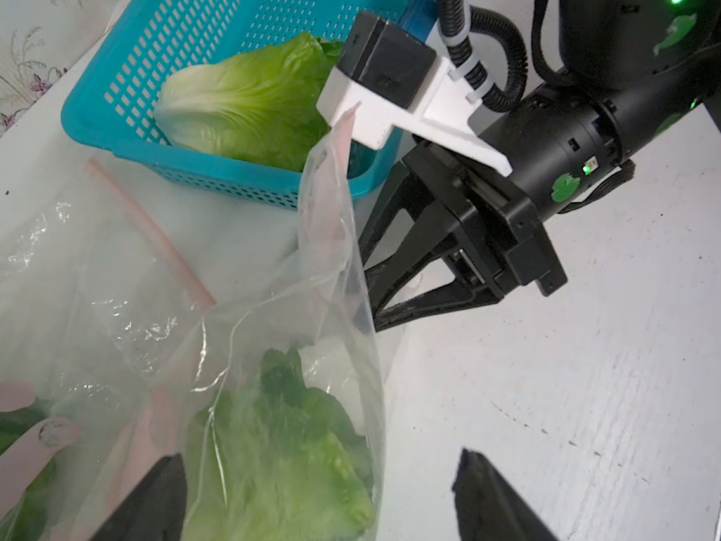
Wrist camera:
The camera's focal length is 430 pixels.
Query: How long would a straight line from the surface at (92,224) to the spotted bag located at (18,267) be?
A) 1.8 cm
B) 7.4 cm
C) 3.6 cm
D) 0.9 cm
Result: B) 7.4 cm
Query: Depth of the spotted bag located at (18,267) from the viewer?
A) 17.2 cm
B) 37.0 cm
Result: B) 37.0 cm
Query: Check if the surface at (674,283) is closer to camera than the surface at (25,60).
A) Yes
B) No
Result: A) Yes
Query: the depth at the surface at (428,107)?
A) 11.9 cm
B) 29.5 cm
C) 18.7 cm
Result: C) 18.7 cm
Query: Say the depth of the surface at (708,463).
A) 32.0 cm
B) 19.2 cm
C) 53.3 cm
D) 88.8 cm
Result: A) 32.0 cm
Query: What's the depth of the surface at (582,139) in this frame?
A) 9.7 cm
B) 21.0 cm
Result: B) 21.0 cm
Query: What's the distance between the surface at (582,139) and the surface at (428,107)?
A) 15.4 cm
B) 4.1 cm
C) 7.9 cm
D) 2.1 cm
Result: C) 7.9 cm
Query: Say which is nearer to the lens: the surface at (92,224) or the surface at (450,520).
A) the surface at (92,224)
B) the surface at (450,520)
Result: B) the surface at (450,520)
